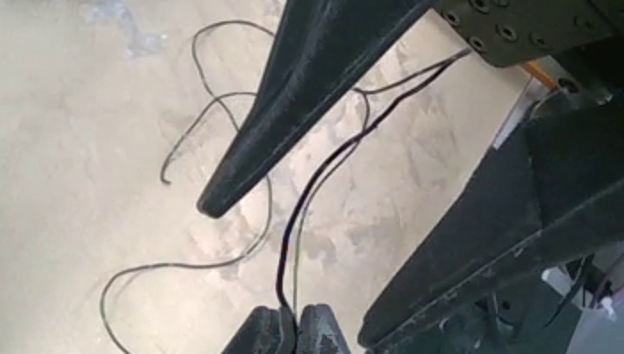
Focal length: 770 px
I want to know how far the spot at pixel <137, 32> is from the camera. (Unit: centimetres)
54.3 centimetres
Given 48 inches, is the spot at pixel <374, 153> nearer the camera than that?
Yes
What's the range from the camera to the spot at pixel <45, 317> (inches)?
17.2 inches
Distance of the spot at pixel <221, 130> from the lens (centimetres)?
53.2 centimetres
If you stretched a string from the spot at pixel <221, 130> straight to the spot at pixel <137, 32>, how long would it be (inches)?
3.6 inches
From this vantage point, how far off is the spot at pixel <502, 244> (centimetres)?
16.3 centimetres
